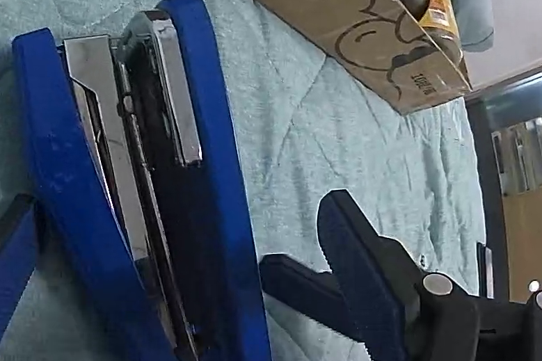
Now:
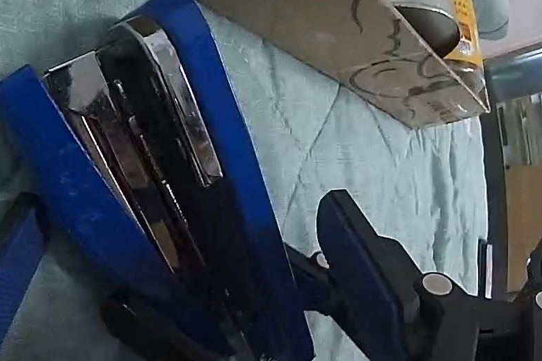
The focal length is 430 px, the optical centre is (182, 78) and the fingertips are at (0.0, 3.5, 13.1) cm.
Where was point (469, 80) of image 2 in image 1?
[447, 48]
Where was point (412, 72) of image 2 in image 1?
[391, 36]
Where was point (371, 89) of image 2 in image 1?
[356, 59]
